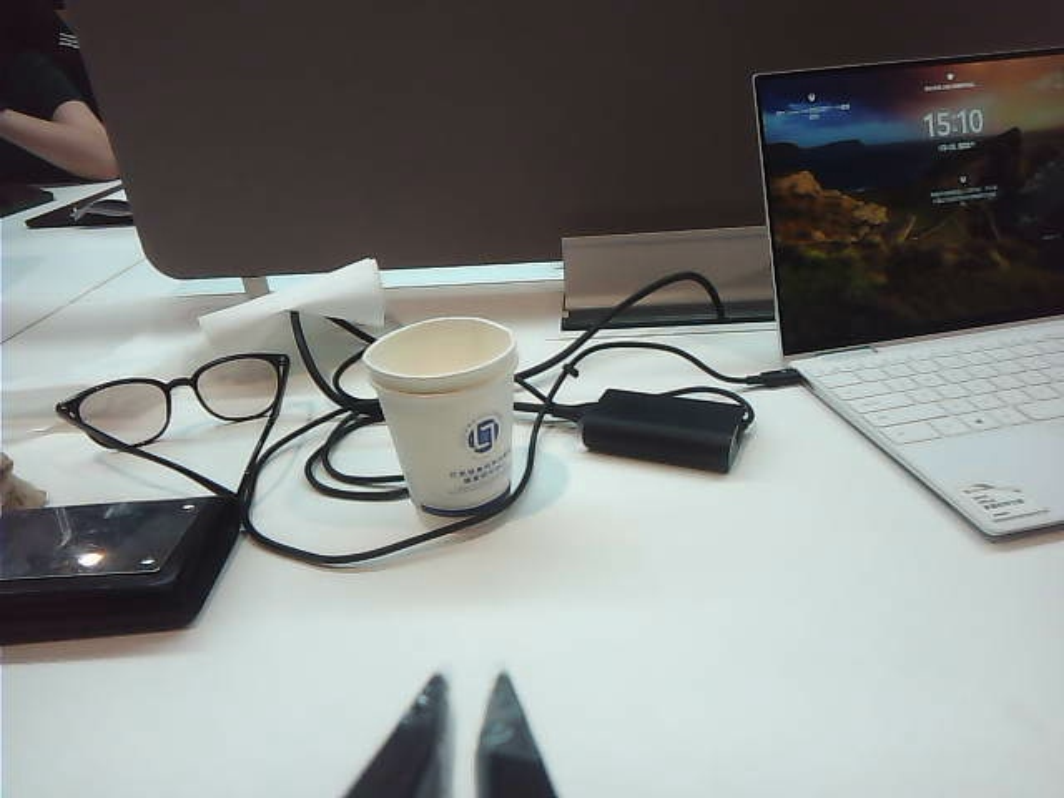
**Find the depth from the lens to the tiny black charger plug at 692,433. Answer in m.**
0.431

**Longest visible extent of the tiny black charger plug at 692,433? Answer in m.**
0.093

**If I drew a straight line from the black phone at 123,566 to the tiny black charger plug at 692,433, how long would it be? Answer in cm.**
29.4

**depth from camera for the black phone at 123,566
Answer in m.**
0.346

